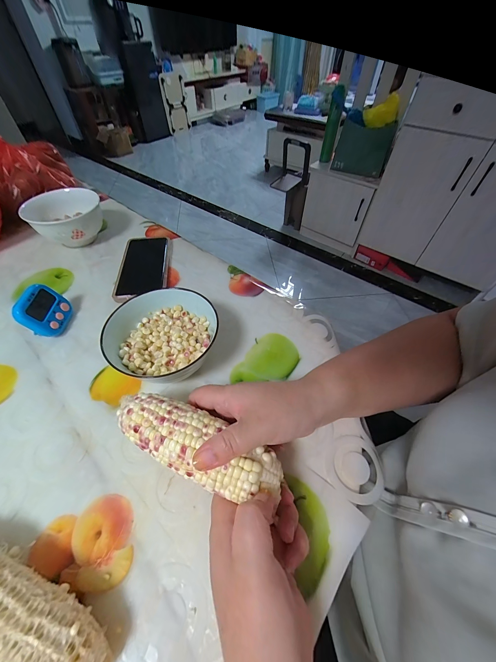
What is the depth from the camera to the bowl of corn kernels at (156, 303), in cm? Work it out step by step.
Edges: (100, 332), (217, 332)
True size parallel to the image plane ~ 14.3 cm
Apparent size = 217 - 100 = 117 px
Focal length ~ 250 px
Depth = focal length * true size / apparent size = 250 * 14.3 / 117 = 30.6 cm
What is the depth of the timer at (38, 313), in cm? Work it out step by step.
Edges: (20, 296), (67, 327)
True size parallel to the image plane ~ 7.7 cm
Apparent size = sqrt((67 - 20)**2 + (327 - 296)**2) = 56 px
Depth = focal length * true size / apparent size = 250 * 7.7 / 56 = 34.4 cm
